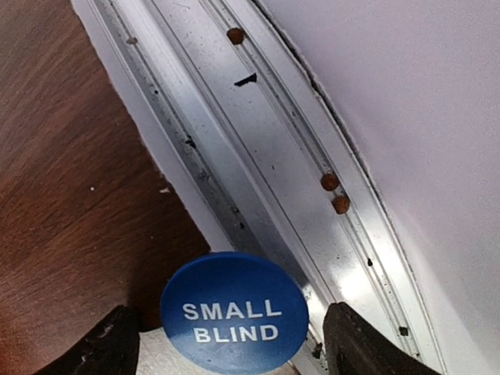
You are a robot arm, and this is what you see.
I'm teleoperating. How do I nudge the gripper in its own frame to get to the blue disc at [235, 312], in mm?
right by 1 millimetre / up by 13 millimetres / back by 5 millimetres

